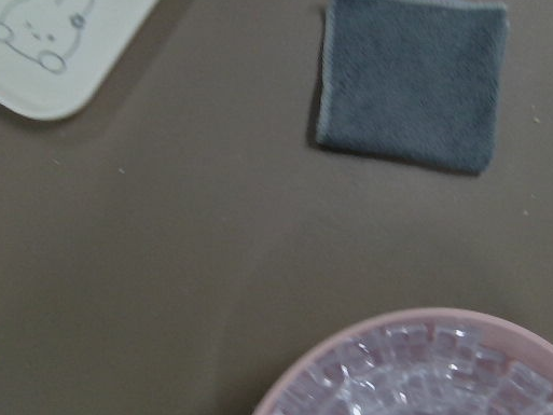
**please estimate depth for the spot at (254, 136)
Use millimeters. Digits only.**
340

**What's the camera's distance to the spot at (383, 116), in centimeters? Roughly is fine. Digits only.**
34

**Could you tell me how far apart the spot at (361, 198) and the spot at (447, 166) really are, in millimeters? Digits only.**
63

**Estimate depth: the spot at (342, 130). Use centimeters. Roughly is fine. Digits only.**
33

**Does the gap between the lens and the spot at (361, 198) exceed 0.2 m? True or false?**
true

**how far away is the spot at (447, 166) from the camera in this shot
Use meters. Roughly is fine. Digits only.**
0.34

